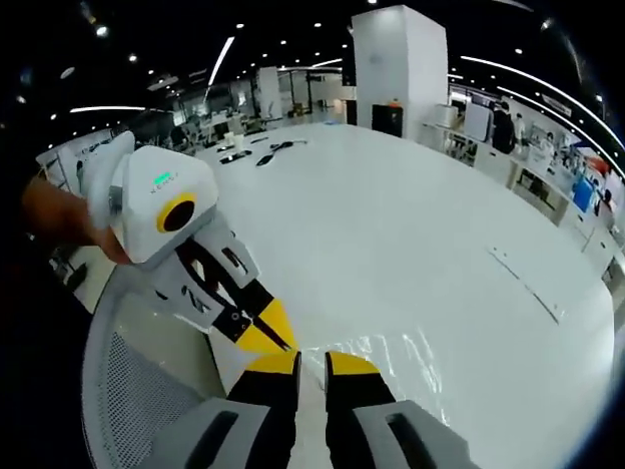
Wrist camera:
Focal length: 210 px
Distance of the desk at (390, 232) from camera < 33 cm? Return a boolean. false
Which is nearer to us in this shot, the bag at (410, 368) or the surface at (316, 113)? Should be the bag at (410, 368).
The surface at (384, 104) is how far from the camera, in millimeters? Maybe 2198 mm.
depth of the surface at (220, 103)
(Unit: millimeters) Roughly 4843 mm.
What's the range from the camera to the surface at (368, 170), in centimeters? I'd say 71.7 cm.
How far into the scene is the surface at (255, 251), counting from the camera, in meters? The surface at (255, 251) sits about 0.417 m away.
